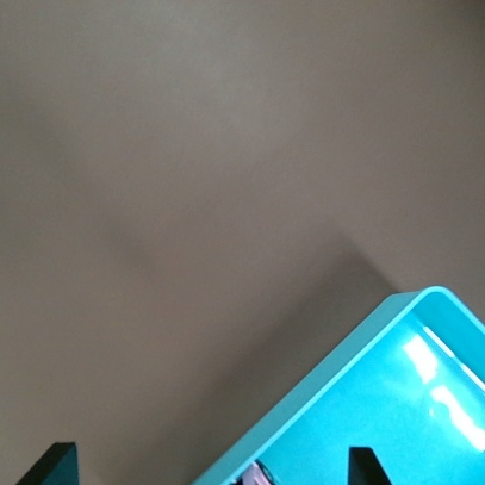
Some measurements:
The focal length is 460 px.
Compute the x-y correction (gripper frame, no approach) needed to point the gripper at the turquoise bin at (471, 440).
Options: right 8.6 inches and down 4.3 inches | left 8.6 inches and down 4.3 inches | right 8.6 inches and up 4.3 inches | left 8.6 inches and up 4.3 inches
right 8.6 inches and down 4.3 inches
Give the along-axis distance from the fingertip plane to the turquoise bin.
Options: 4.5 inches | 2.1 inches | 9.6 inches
9.6 inches
